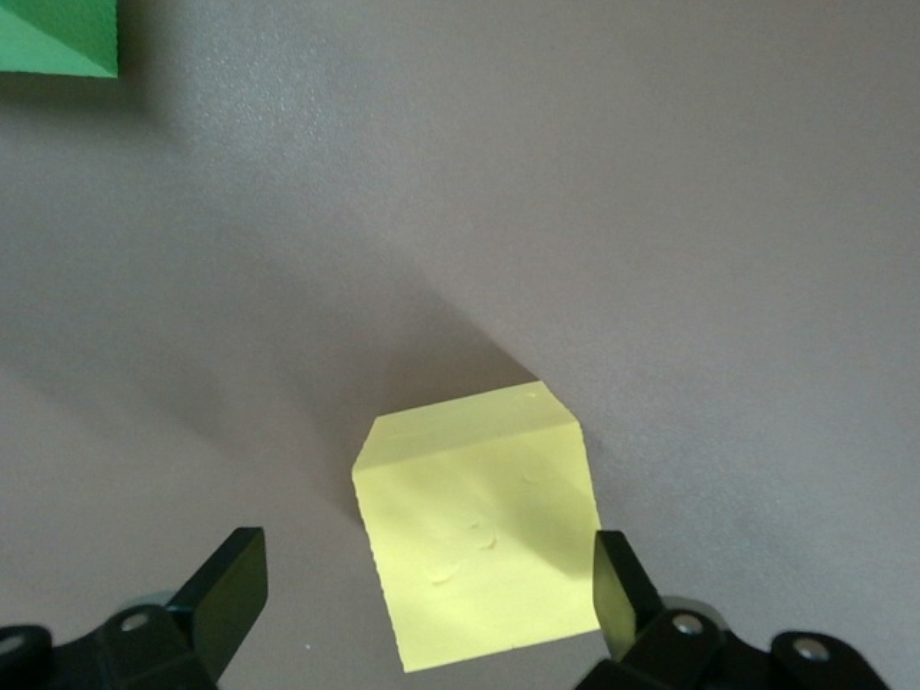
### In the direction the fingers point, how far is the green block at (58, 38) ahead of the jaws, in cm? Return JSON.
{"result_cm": 1.0}

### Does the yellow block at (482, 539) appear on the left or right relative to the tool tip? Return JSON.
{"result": "right"}

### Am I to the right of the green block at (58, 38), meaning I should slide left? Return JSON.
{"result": true}

